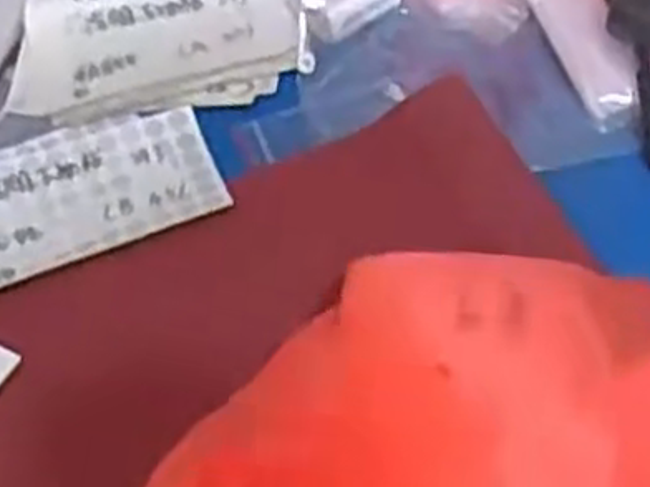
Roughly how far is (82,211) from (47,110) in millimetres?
67

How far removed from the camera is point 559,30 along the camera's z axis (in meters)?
0.546

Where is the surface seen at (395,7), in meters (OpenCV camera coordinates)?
(0.038, -0.125, 0.598)

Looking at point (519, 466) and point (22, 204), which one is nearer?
point (519, 466)

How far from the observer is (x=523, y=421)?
1.164 feet

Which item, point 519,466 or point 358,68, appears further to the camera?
point 358,68

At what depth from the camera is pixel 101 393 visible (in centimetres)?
47.0

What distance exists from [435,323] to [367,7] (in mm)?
252

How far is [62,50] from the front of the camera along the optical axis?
59.2 cm

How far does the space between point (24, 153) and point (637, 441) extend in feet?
1.112

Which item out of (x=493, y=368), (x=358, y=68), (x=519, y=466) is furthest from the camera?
(x=358, y=68)

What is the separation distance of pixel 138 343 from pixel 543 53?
0.245 m

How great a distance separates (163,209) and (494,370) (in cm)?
21.7

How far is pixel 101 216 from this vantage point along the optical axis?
0.541 m

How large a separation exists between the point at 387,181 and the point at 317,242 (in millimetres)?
45

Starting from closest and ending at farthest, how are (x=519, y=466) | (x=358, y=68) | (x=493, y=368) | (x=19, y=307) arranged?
(x=519, y=466) < (x=493, y=368) < (x=19, y=307) < (x=358, y=68)

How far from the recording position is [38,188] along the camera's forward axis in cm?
54.9

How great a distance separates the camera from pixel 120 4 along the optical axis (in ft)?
1.993

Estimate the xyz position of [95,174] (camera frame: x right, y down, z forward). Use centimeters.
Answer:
(-10.9, -3.3, 55.2)

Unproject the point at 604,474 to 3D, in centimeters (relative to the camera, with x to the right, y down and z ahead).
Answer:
(8.6, 7.2, 33.7)

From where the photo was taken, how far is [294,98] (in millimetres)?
567

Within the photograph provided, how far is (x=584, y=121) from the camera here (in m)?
0.533
